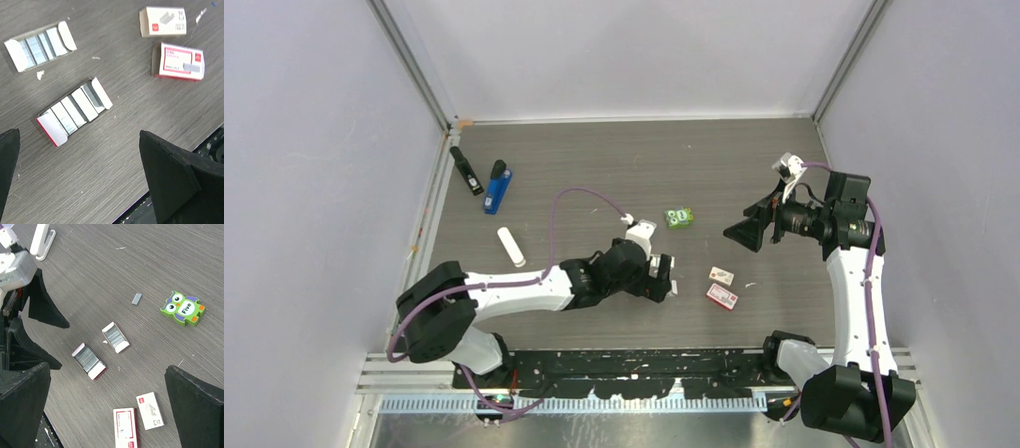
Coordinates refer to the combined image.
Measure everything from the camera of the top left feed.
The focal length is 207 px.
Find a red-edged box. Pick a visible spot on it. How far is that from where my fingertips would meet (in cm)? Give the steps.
Where the fingertips would meet: at (79, 135), depth: about 14.9 cm
Red-edged box: at (178, 60), depth: about 24.9 cm
Ahead = object depth - fingertip depth = 24.9 - 14.9 = 10.0 cm
Right of the fingertips: about 11.9 cm
Down from the fingertips: about -7.8 cm
Straight-line distance = sqrt(ahead^2 + right^2 + down^2) = sqrt(10.0^2 + 11.9^2 + (-7.8)^2) = 17.4 cm
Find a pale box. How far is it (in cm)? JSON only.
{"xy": [163, 21], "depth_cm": 24.0}
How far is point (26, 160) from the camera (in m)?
0.211
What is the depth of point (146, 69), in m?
0.253
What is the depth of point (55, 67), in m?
0.217
